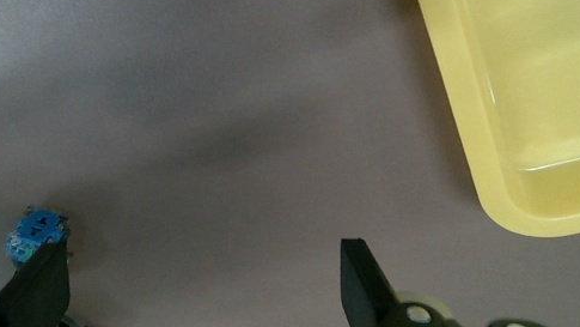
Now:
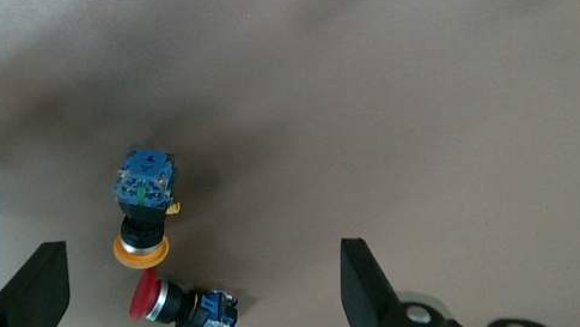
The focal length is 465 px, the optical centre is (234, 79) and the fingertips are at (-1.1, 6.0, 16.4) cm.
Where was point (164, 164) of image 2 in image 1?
[54, 228]
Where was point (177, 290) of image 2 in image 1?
out of view
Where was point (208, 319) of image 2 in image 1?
out of view
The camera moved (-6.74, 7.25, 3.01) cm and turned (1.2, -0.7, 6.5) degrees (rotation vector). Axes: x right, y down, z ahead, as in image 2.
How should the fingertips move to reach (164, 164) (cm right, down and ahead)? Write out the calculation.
Same point in image 1: (54, 228)
Lens distortion: small
With the camera's turn undone = (54, 228) rotated by (-1.2, 0.7, -6.5) degrees = (78, 257)
Shift in y = 257 - 164 = 93 px
Pixels from centre = 257 - 79 = 178 px
Depth = (focal length * move down - pixels from centre * move ahead) / shift = (465 * 7.25 - 178 * 3.01) / 93 = (3371.25 - 535.78) / 93 = 2835.47 / 93 = 30.5 cm
Right of the camera = (x - centre x) * depth / focal length = (164 - 234) * 30.5 / 465 = -4.6 cm
Down from the camera = (y - centre y) * depth / focal length = (164 - 79) * 30.5 / 465 = 5.6 cm
From the fingertips = (right, down, depth) - fingertips = (-4.6, 5.6, 30.5) - (-1.1, 6.0, 16.4) = (-3.5, -0.4, 14.1) cm
Would the fingertips close on that exact spot? no
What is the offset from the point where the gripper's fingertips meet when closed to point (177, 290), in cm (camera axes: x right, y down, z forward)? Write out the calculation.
Same point in image 1: out of view, so can't triangulate
Depth ≈ 35.3 cm
Right of the camera = (x - centre x) * depth / focal length = (177 - 234) * 35.3 / 465 = -4.3 cm
Down from the camera = (y - centre y) * depth / focal length = (290 - 79) * 35.3 / 465 = 16.0 cm
From the fingertips = (right, down, depth) - fingertips = (-4.3, 16.0, 35.3) - (-1.1, 6.0, 16.4) = (-3.2, 10.0, 18.9) cm
Would the fingertips close on that exact spot? no
